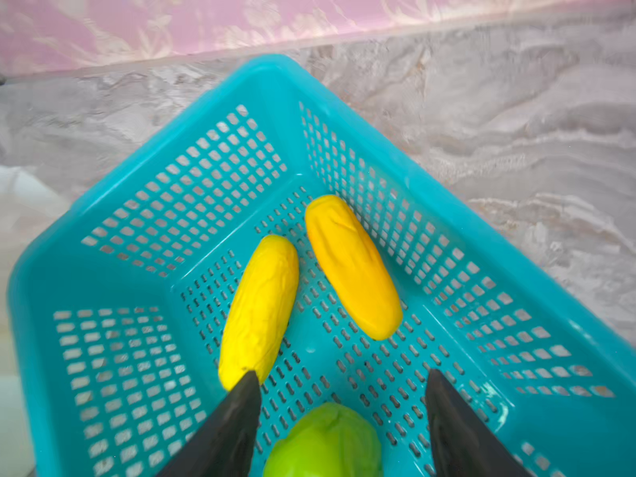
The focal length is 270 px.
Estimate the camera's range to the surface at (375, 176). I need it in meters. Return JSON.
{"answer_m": 0.188}
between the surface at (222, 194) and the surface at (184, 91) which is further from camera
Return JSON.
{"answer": "surface at (184, 91)"}
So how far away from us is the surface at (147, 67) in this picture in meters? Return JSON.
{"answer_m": 0.460}
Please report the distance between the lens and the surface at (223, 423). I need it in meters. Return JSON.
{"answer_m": 0.068}
